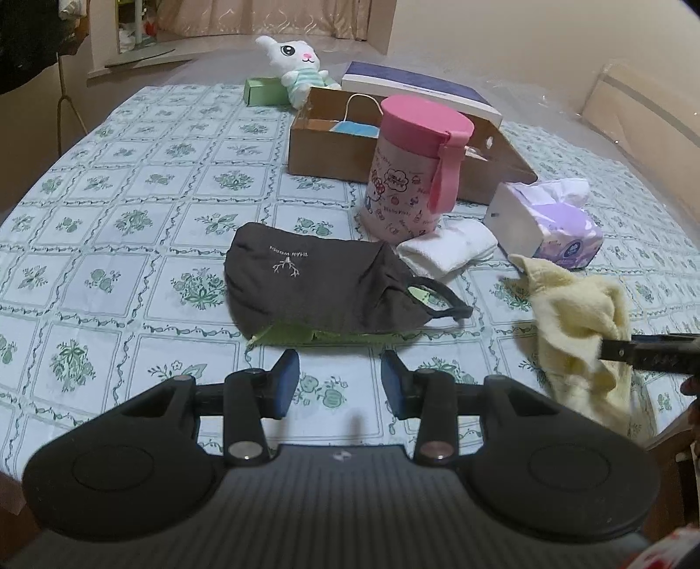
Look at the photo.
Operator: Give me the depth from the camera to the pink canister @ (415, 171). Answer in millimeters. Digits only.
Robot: 275
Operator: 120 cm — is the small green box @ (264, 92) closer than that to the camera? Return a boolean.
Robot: true
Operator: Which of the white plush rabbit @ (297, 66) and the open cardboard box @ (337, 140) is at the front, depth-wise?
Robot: open cardboard box
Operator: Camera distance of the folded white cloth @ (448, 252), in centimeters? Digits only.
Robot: 29.5
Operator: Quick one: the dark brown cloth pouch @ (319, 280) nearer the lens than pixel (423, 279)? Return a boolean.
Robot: true
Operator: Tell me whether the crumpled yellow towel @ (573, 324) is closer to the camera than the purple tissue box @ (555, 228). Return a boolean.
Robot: true
